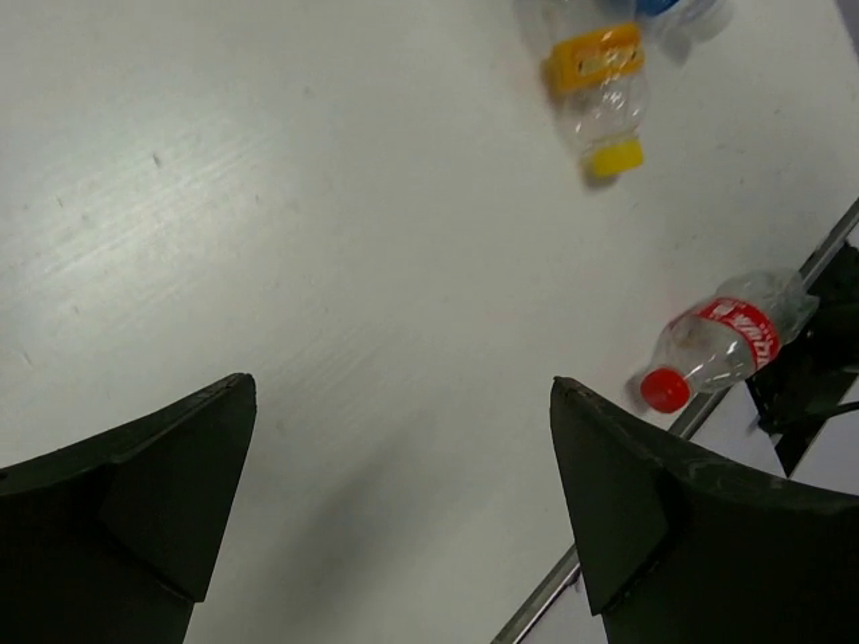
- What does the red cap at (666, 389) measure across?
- 2.8 cm
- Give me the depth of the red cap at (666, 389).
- 35.8 cm
